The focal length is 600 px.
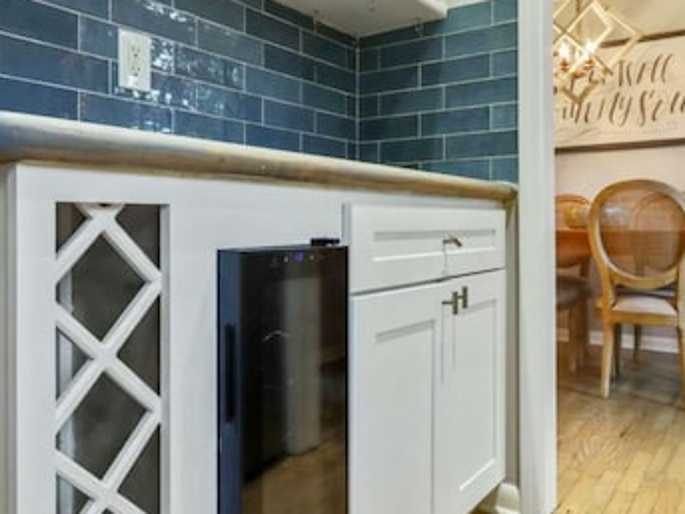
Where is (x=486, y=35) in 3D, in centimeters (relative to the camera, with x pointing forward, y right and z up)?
(172, 42, 65)

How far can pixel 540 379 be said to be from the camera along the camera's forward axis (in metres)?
1.69

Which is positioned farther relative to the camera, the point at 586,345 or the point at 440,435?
the point at 586,345

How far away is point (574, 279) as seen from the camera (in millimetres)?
2883

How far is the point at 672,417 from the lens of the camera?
2535mm

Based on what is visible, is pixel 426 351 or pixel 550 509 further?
pixel 550 509

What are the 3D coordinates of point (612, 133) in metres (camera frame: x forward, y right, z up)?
(3.74, 1.70, 0.79)

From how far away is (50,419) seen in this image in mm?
642

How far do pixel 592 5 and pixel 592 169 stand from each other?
4.29 ft

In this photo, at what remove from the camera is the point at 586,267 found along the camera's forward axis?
3.19m

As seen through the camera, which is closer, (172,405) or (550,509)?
(172,405)

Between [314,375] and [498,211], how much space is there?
88 centimetres

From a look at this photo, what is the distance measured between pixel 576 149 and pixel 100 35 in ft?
11.1

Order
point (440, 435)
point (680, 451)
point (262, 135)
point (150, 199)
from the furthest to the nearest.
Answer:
point (680, 451) > point (262, 135) > point (440, 435) > point (150, 199)

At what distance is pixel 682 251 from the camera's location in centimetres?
253

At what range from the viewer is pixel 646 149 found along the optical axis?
3.66 meters

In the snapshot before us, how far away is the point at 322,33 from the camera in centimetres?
184

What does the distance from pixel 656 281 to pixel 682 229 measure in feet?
0.80

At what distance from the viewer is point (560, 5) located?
3244 mm

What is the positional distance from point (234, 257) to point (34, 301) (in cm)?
26

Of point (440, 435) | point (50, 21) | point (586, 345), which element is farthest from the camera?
point (586, 345)

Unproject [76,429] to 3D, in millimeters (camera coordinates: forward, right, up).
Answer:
(703, -305, -196)

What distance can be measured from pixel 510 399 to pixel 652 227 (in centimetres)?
132
